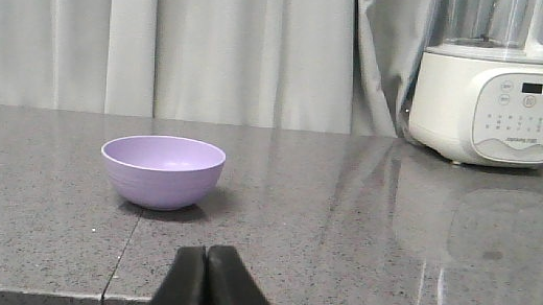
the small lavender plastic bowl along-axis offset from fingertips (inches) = 14.2
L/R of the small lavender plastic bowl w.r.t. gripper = left
